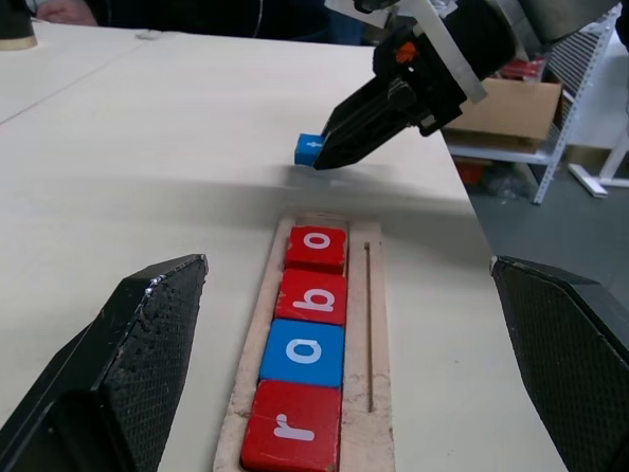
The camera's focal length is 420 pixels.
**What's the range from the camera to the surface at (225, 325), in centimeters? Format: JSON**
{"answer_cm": 18.9}

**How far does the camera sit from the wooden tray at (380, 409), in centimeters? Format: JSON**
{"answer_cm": 15.6}

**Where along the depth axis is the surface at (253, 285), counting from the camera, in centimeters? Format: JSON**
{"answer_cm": 21.2}

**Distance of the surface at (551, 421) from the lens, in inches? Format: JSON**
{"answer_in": 3.0}

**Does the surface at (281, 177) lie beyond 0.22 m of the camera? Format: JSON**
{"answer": true}

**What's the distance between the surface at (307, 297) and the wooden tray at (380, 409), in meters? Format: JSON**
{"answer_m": 0.059}

